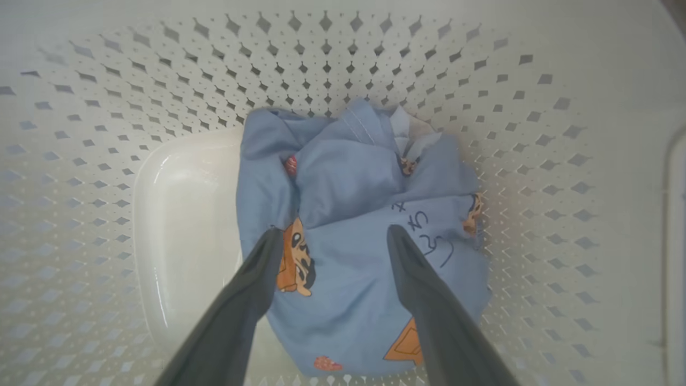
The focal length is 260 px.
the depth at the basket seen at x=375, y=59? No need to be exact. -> 12 centimeters
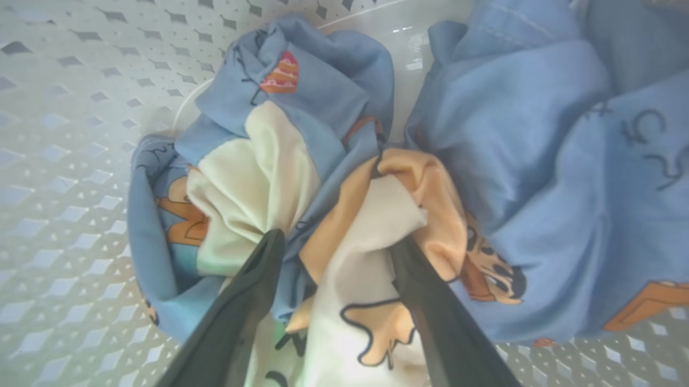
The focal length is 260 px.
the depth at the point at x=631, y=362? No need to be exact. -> 11 centimeters
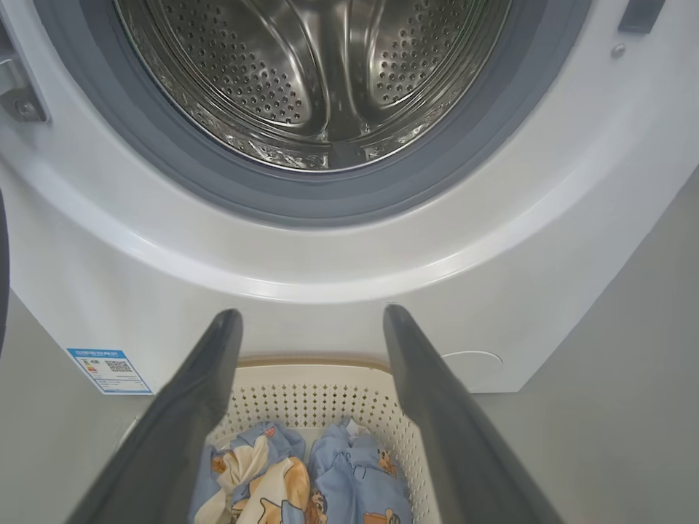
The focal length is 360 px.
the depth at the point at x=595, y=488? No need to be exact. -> 44 centimeters
